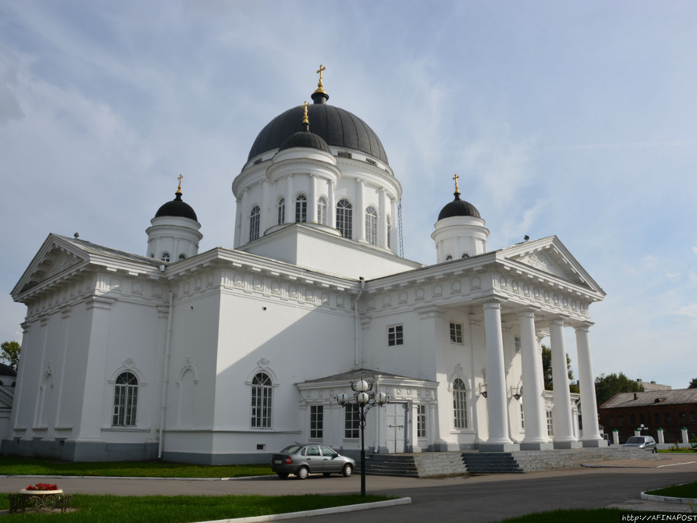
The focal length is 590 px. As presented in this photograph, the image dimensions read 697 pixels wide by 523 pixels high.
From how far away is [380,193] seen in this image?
33.4 metres

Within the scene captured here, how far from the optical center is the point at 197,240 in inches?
1408

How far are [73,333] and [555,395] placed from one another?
20.3 m

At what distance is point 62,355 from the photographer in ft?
78.9

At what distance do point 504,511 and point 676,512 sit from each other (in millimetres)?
2726

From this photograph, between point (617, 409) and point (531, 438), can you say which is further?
point (617, 409)

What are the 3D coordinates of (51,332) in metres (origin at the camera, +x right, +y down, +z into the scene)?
(-12.76, 3.03, 25.69)

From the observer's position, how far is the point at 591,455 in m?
23.6

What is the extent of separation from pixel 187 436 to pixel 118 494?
9.44 metres

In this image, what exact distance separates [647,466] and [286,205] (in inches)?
751

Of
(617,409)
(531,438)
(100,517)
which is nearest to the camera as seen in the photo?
(100,517)

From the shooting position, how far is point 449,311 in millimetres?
24932

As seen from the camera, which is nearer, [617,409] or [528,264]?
[528,264]

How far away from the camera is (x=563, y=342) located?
26.5 metres

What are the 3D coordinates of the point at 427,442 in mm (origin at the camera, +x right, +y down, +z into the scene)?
(3061, 7016, 22974)

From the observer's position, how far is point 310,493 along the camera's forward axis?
13.4 metres

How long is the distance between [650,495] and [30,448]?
76.4 feet

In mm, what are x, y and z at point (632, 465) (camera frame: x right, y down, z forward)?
(10502, 7534, 21861)

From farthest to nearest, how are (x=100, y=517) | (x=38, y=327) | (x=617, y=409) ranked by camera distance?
(x=617, y=409) > (x=38, y=327) > (x=100, y=517)

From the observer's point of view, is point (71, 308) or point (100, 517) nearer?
point (100, 517)

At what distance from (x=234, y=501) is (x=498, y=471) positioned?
11.9m

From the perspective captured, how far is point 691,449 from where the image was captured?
39300 mm

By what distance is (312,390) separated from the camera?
76.9 feet
